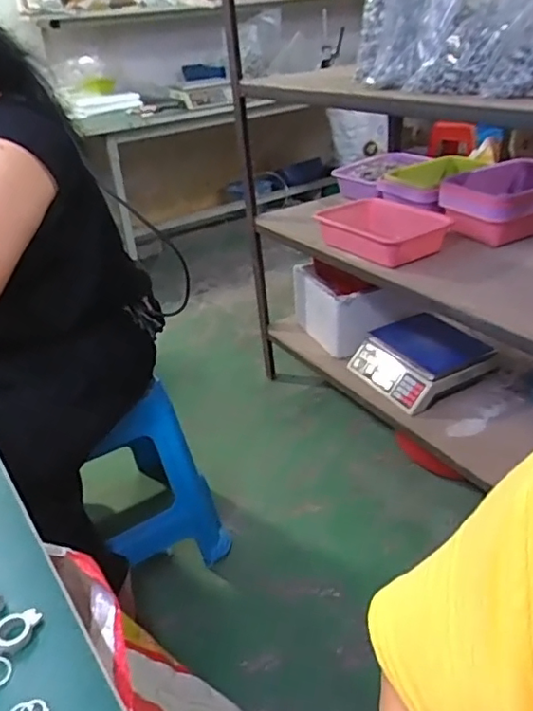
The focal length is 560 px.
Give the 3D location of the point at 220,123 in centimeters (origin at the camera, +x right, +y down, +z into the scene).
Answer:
(-19.3, -97.2, 232.9)

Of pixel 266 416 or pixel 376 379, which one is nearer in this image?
pixel 376 379

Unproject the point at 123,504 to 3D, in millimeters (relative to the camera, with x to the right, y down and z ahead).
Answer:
(-382, 400, 1487)

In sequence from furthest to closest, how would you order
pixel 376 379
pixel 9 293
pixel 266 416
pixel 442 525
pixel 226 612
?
pixel 266 416 → pixel 376 379 → pixel 442 525 → pixel 226 612 → pixel 9 293

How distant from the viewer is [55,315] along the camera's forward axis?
91.3cm

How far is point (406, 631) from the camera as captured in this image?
29.6cm

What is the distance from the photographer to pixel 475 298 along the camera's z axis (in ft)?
3.393

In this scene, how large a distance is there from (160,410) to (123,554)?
309mm

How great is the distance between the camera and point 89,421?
1.024m

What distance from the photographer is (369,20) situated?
1.032 meters

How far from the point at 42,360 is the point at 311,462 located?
83.2cm

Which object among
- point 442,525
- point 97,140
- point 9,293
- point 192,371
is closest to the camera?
point 9,293

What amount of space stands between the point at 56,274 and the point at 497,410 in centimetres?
102.6

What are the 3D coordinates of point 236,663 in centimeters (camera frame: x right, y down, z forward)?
(-5.9, 60.4, 109.0)

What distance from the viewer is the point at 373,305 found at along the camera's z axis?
1.461 m

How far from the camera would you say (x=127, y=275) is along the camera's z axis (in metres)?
1.000

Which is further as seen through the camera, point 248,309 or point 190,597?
point 248,309

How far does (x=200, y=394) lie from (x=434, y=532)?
2.693ft

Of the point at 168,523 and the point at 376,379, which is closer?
the point at 168,523

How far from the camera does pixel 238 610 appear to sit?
3.884 feet

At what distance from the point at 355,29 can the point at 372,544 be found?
6.561ft

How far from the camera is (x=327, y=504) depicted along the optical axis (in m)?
1.414

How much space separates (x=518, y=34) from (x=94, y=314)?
77.2 cm
